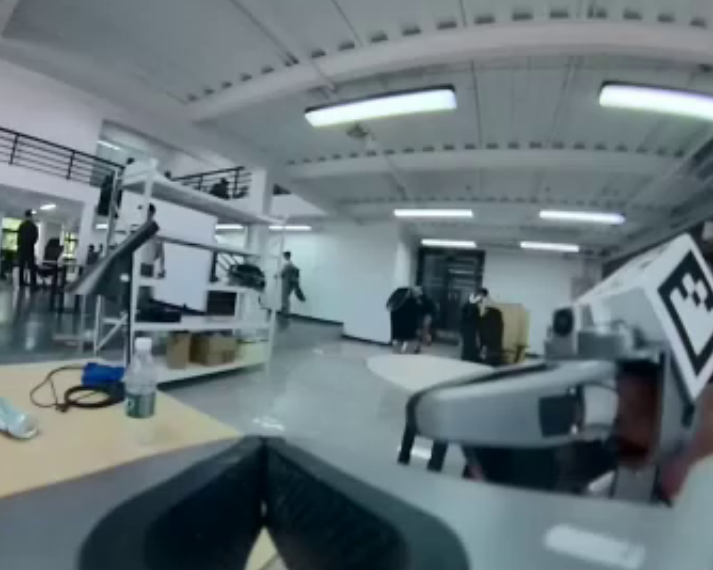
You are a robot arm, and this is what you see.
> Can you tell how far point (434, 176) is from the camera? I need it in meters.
4.50
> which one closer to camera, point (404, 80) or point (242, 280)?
point (404, 80)
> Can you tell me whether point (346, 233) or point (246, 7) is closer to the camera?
point (246, 7)
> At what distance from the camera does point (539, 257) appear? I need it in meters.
6.02
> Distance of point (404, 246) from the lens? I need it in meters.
5.72
